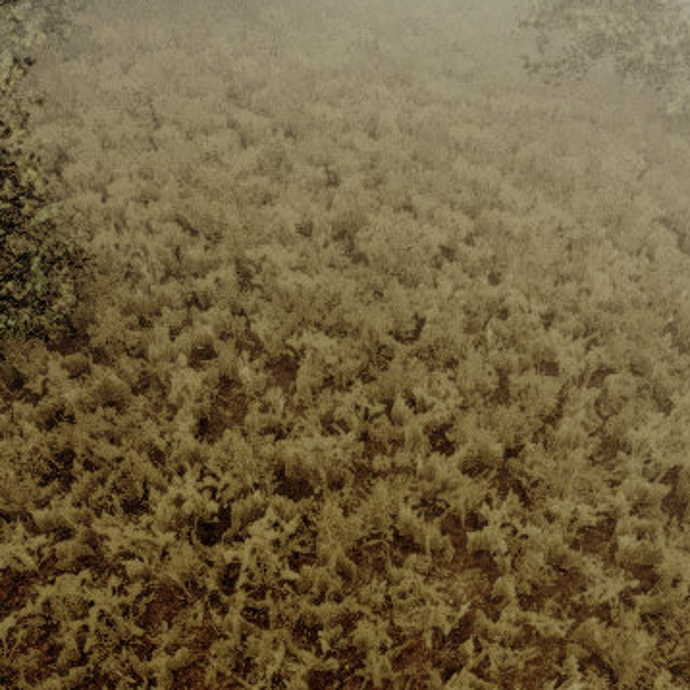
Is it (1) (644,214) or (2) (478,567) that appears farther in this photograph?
(1) (644,214)

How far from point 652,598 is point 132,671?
3971 mm

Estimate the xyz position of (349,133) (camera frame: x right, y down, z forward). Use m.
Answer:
(0.14, -3.32, 9.71)

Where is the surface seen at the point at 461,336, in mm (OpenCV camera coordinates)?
(1267, -100, 6424)

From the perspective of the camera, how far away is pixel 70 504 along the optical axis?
555 cm

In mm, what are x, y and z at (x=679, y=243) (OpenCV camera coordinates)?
(4992, -1518, 8456)

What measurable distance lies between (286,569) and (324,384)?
79.1 inches

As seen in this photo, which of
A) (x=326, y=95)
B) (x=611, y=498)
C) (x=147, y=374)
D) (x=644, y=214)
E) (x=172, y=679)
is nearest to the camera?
(x=172, y=679)

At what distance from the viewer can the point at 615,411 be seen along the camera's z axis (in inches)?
248

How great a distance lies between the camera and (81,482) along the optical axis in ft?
18.4

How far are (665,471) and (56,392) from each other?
5.74 meters

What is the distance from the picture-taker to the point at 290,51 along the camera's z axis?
11629mm

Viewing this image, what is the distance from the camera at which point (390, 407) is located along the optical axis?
21.0ft

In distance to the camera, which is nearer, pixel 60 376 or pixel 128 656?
pixel 128 656

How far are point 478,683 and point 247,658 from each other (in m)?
1.71

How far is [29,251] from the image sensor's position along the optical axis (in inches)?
217

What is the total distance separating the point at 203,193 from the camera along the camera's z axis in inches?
328

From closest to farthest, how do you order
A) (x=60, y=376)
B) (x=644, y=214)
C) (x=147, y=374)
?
(x=60, y=376) → (x=147, y=374) → (x=644, y=214)

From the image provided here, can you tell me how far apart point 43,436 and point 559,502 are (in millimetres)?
4506

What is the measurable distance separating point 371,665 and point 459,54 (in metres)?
11.4

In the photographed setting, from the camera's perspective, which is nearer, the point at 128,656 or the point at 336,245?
the point at 128,656

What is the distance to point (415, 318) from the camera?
7343mm

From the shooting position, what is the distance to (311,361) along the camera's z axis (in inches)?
255
